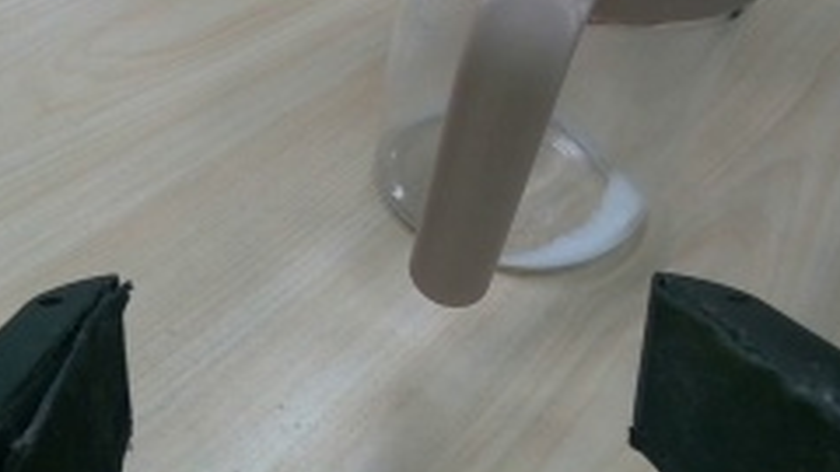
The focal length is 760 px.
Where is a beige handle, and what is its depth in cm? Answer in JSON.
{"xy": [540, 1], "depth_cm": 12.3}
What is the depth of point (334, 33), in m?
0.275
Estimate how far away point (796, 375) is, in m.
0.061
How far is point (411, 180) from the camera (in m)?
0.202
